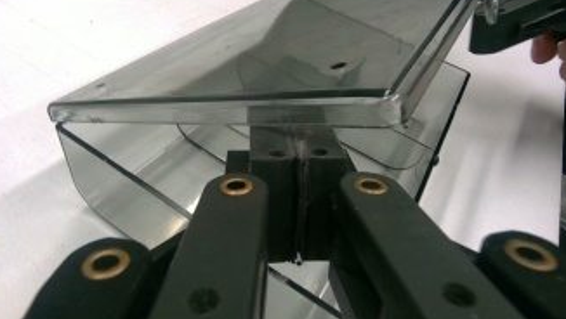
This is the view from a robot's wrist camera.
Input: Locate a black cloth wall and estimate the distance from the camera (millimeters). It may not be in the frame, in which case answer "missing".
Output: missing
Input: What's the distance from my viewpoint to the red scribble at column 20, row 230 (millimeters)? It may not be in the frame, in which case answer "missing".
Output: missing
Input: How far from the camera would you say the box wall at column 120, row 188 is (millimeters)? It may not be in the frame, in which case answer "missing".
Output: It's roughly 128 millimetres from the lens.
